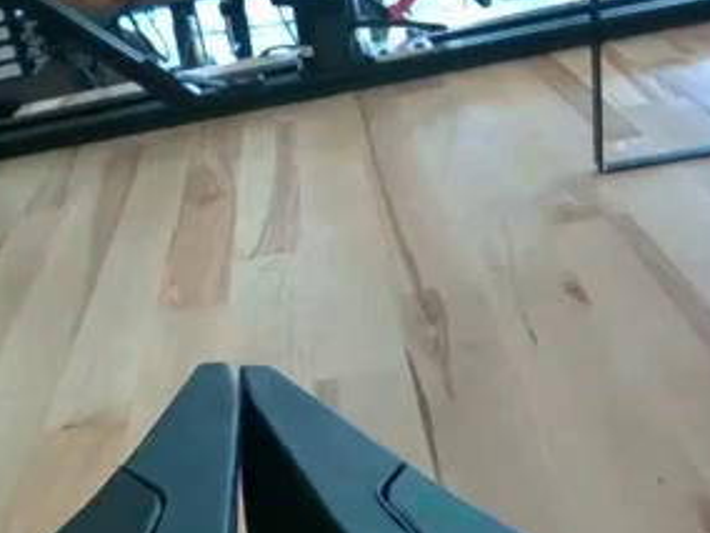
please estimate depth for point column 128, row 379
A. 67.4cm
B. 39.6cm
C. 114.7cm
B
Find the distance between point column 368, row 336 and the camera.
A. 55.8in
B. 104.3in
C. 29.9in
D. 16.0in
D
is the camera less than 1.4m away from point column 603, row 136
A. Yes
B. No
A
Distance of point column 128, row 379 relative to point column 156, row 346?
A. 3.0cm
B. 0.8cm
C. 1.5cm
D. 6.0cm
A
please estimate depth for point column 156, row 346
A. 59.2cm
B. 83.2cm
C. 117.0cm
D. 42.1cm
D
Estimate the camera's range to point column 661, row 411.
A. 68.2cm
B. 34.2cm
B
